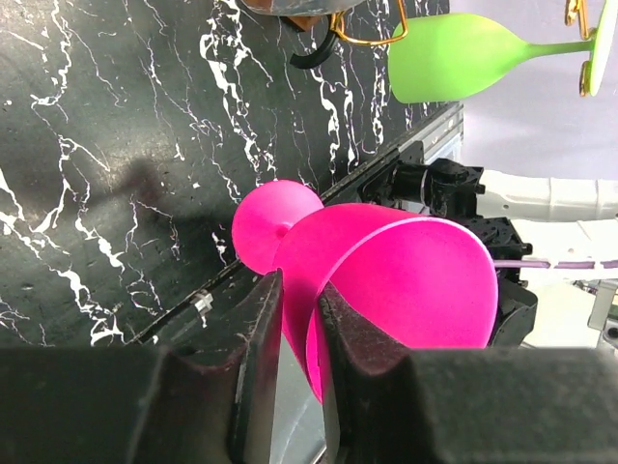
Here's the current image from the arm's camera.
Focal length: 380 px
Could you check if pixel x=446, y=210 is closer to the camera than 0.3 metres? No
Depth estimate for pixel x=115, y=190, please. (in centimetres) 30.1
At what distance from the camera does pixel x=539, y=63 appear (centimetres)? 65.7
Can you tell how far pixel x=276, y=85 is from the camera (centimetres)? 40.4
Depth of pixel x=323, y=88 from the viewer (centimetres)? 46.1
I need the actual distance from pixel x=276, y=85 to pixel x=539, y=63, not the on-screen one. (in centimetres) 53.0
